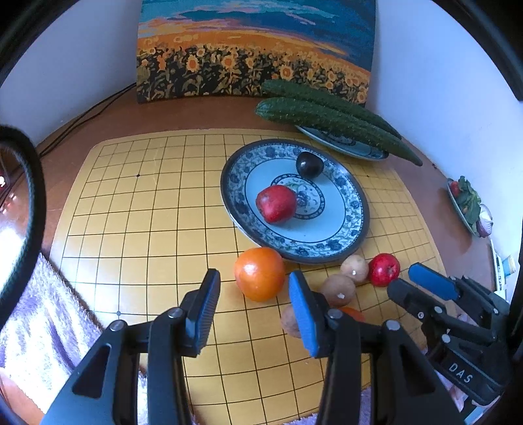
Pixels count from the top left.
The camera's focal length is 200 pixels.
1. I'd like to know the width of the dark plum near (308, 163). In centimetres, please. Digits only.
2.8
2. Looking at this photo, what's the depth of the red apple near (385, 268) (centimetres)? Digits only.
13.8
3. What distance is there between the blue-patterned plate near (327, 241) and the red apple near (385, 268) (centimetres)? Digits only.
5.8
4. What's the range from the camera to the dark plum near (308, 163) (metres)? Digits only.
0.189
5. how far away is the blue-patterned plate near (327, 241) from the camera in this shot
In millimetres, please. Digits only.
167
